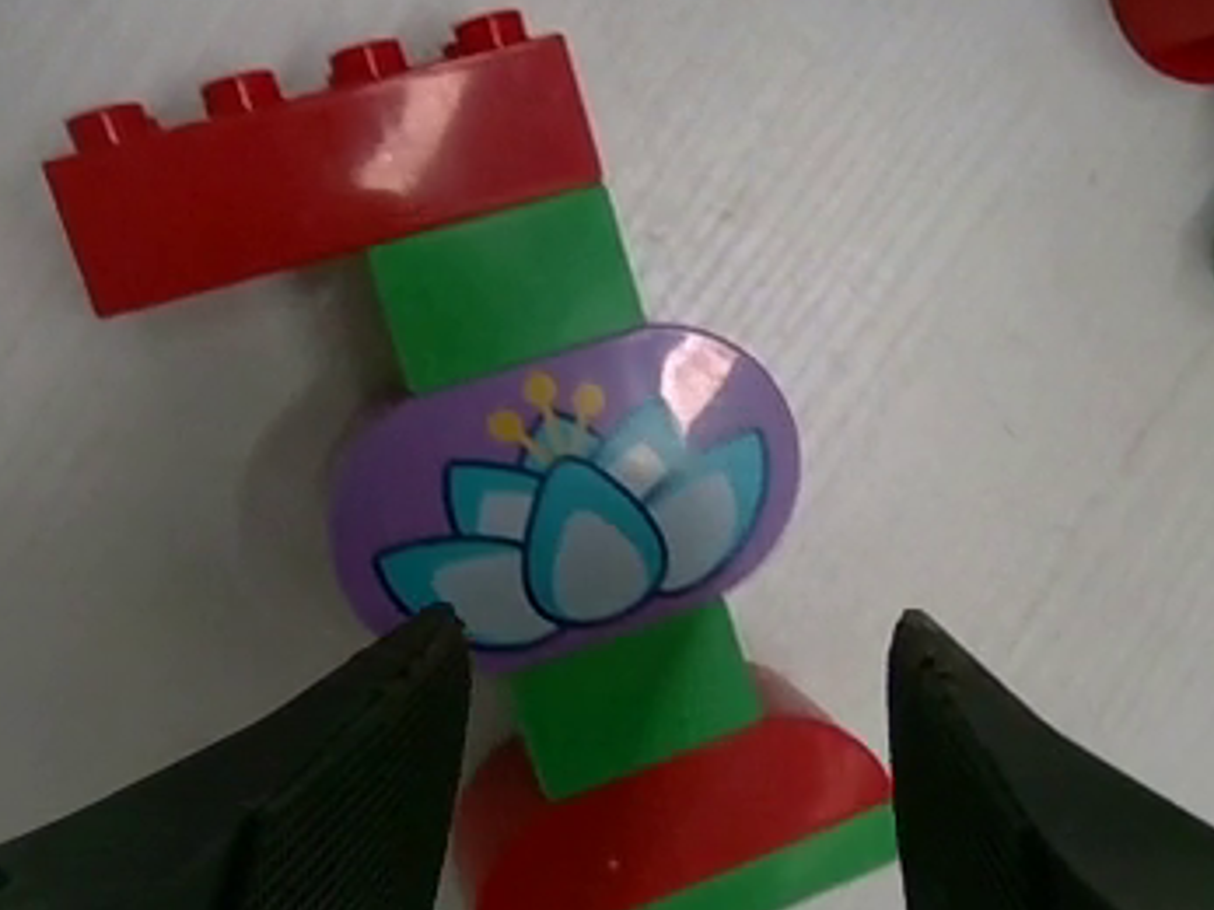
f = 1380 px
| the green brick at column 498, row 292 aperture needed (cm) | 2 |
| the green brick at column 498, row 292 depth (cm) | 17 |
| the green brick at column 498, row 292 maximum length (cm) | 3 |
